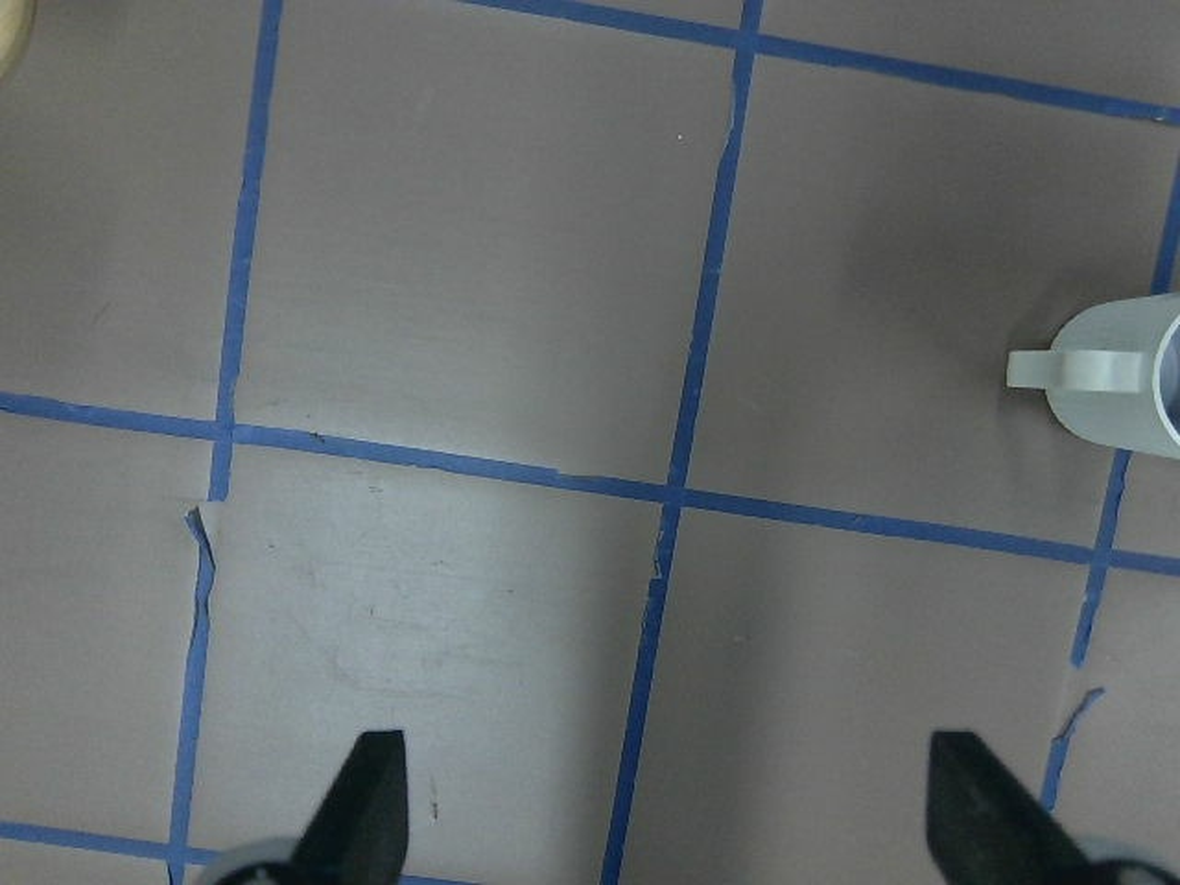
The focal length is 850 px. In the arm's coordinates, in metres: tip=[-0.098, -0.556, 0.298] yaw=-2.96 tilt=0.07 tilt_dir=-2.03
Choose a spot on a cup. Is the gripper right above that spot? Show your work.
Cup: at (1109, 377)
Going straight down, the gripper lands at: (598, 522)
Offset right in the picture ≈ 0.223 m
Offset up in the picture ≈ 0.071 m
Picture right, in the arm's axes = (cos(yaw), sin(yaw)) = (cos(-2.96), sin(-2.96)) = (-0.984, -0.181)
Picture up, in the arm's axes = (-sin(yaw), cos(yaw)) = (0.181, -0.984)
Move = offset right × picture right + offset up × picture up = 0.223 × (-0.984, -0.181) + 0.071 × (0.181, -0.984) = (-0.207, -0.110) m
Target = tip + move = (-0.098, -0.556) + (-0.207, -0.110) = (-0.305, -0.666) m
Distance to move = √((-0.207)² + (-0.110)²) = 0.234 m
Lined up (within 0.02 m)? 0.234 ≥ 0.02, so no
